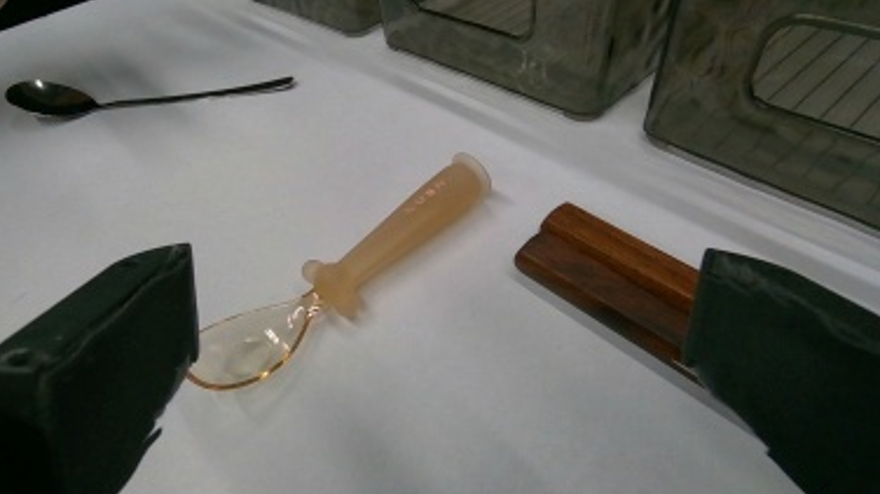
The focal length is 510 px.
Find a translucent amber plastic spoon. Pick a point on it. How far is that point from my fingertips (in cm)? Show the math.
Where the fingertips would meet: at (428, 251), depth ≈ 11.2 cm
Translucent amber plastic spoon: at (249, 345), depth ≈ 17.5 cm
Forward = object depth - fingertip depth = 17.5 - 11.2 = 6.3 cm
Right of the fingertips ≈ -5.7 cm
Down from the fingertips ≈ 3.6 cm
Straight-line distance = √(forward² + right² + down²) = √(6.3² + (-5.7)² + 3.6²) = 9.2 cm
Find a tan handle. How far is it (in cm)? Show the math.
Location: (459, 186)
Edge pixels: (319, 296), (486, 171)
Size in pixels = √((486 - 319)² + (296 - 171)²) = 209 px
Actual size ≈ 8.0 cm
Distance = focal length · actual size / size in pixels = 510 · 8.0 / 209 = 19.5 cm
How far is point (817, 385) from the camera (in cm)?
6.2
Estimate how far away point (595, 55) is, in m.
0.21
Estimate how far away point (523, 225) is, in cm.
19.3
